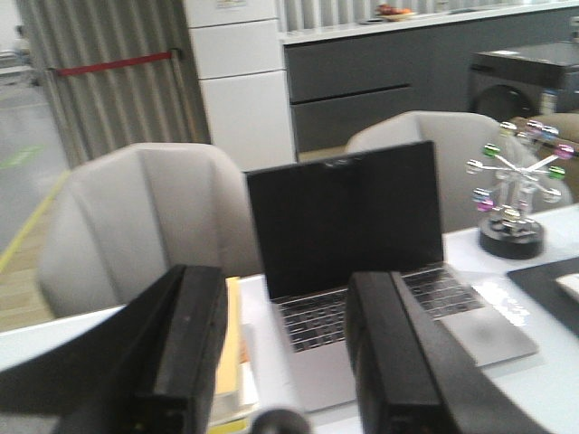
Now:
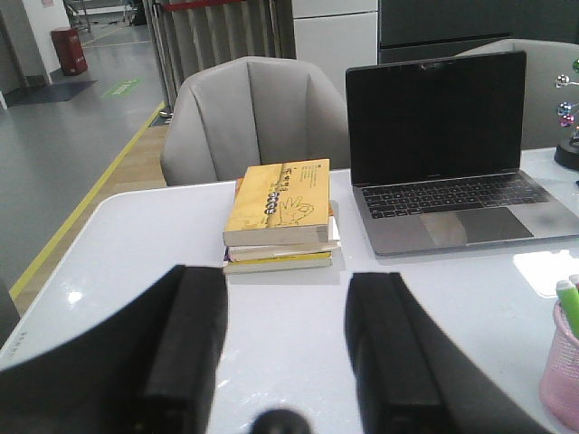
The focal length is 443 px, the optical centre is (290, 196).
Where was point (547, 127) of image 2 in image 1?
[462, 199]
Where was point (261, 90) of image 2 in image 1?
[158, 182]
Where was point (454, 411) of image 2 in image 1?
on the gripper
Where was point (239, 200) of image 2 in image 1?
hidden
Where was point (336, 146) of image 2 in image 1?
[250, 238]
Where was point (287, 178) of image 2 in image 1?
hidden
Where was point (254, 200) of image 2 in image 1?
hidden
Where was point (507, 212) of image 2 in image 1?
[442, 327]
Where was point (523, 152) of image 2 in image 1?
[445, 237]
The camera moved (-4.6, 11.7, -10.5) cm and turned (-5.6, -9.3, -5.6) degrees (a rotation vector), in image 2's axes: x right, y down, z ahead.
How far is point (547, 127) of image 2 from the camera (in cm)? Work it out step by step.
In image 1: (462, 199)
Lens distortion: small
With the camera's turn undone = (462, 199) rotated by (5.6, 9.3, 5.6) degrees = (553, 176)
Parallax in y = 176 − 127 = 49 px
Pixels from centre = 176 − 196 = -20 px
Depth = (focal length × move down − pixels from centre × move ahead) / parallax = (443 × 11.7 − (-20) × (-10.5)) / 49 = (5183.1 − 210) / 49 = 4973.1 / 49 = 101.5 cm
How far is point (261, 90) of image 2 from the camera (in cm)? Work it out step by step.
In image 1: (158, 182)
Lens distortion: small
With the camera's turn undone = (158, 182) rotated by (5.6, 9.3, 5.6) degrees = (236, 130)
Parallax in y = 130 − 90 = 40 px
Pixels from centre = 130 − 196 = -66 px
Depth = (focal length × move down − pixels from centre × move ahead) / parallax = (443 × 11.7 − (-66) × (-10.5)) / 40 = (5183.1 − 693) / 40 = 4490.1 / 40 = 112.3 cm
